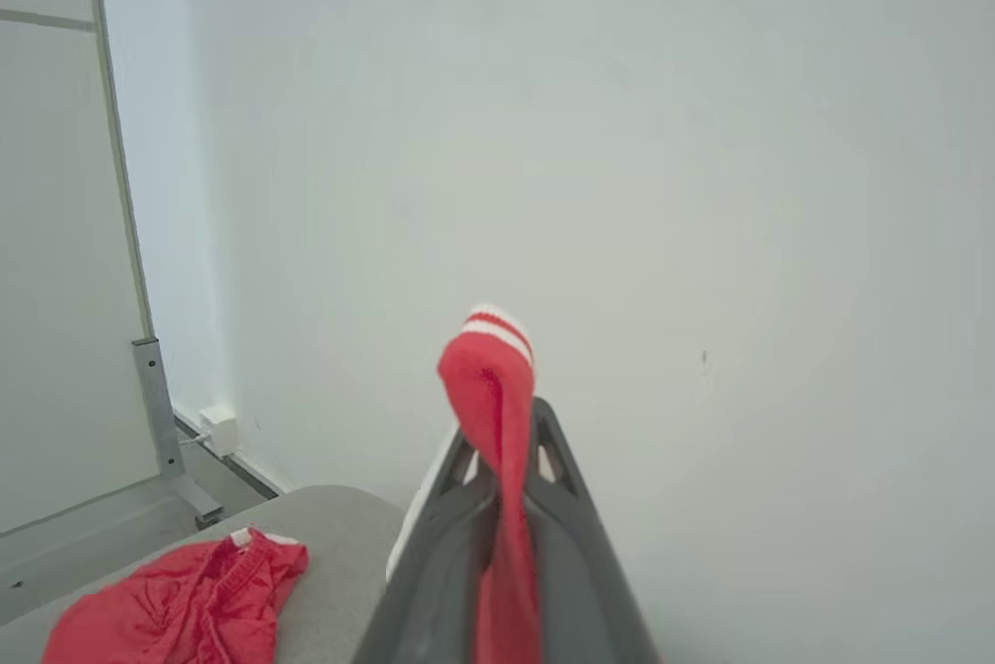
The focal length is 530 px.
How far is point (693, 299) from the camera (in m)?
0.494
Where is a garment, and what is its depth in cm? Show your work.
Position in the image: (160, 643)
Edge pixels: (49, 639), (275, 639)
Apparent span = 275 - 49 = 226 px
Physical span: about 17.8 cm
Depth = focal length * physical span / apparent span = 530 * 17.8 / 226 = 41.7 cm
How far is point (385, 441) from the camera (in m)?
0.845
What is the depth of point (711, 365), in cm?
49.8
